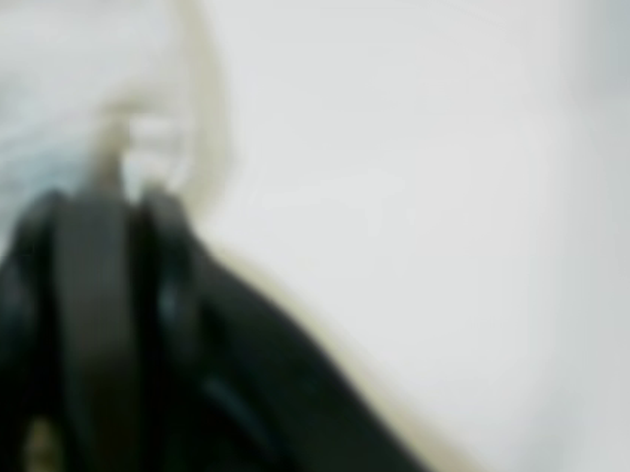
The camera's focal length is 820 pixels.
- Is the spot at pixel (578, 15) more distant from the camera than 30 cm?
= No
